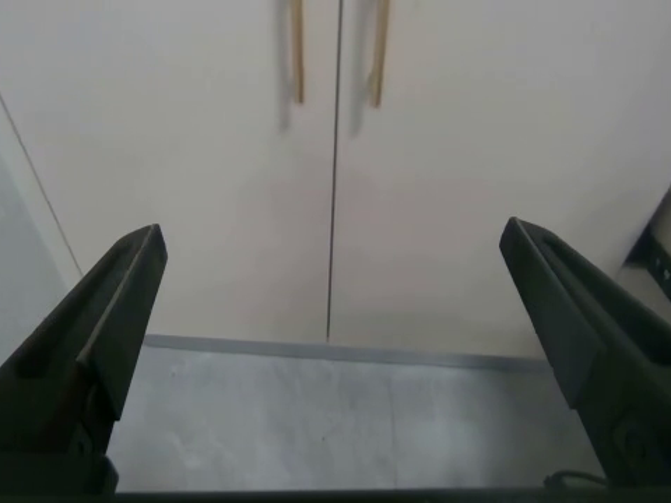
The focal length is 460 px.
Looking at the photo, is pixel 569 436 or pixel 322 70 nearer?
pixel 322 70

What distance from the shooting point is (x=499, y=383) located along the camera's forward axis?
858mm

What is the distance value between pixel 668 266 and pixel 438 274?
10.64 inches

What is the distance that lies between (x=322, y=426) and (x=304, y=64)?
590mm

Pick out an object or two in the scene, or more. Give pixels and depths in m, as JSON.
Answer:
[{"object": "cabinet doors", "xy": [443, 182], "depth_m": 0.557}]

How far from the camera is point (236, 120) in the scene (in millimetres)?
512

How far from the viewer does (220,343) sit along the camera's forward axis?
0.870 metres

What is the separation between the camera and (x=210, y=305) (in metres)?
0.719

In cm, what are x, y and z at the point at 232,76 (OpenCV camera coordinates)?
(-11.2, -18.9, 48.0)

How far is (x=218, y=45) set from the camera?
1.506ft

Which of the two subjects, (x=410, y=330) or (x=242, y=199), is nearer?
(x=242, y=199)

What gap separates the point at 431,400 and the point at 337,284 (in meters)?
0.316

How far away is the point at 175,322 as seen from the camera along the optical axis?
75.0 cm

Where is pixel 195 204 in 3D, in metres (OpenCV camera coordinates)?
(-0.190, -0.062, 0.591)

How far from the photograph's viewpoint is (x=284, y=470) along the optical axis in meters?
0.721

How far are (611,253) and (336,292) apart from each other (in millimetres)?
376

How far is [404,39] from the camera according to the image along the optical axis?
45.2 centimetres

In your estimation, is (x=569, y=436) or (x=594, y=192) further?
(x=569, y=436)
